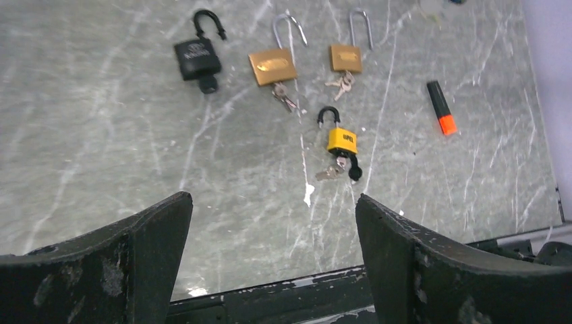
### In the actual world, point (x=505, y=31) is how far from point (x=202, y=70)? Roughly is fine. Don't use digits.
sixty-nine centimetres

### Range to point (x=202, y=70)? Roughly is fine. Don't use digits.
forty centimetres

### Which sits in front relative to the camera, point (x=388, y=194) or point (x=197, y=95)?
point (x=197, y=95)

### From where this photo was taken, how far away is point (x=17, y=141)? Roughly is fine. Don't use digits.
thirty-five centimetres

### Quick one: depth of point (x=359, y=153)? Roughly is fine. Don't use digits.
forty-nine centimetres

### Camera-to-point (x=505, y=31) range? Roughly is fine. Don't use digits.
sixty-six centimetres

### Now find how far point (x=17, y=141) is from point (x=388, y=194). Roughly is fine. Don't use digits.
fifty-three centimetres

